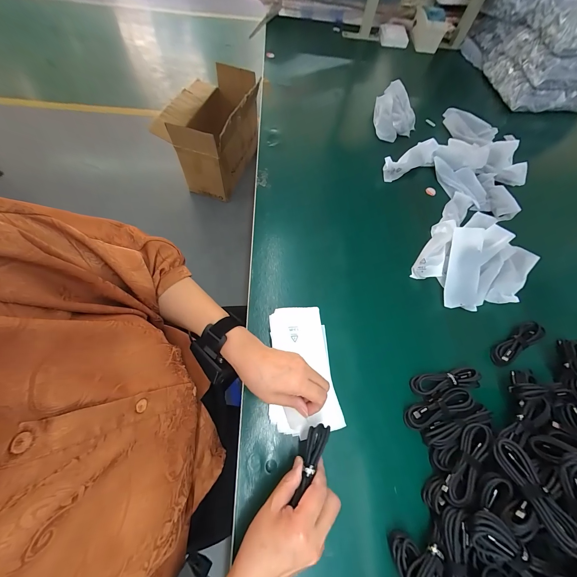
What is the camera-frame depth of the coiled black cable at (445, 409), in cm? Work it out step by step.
Opposite edges: (405, 423), (472, 396)
True size across the view ~ 11.1 cm
Apparent size = sqrt((472 - 405)**2 + (423 - 396)**2) = 72 px
Focal length ~ 260 px
Distance from the camera = focal length * true size / apparent size = 260 * 11.1 / 72 = 40.1 cm
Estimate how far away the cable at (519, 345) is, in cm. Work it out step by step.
Opposite edges: (491, 361), (538, 324)
True size across the view ~ 10.6 cm
Apparent size = sqrt((538 - 491)**2 + (361 - 324)**2) = 60 px
Distance from the camera = focal length * true size / apparent size = 260 * 10.6 / 60 = 45.9 cm
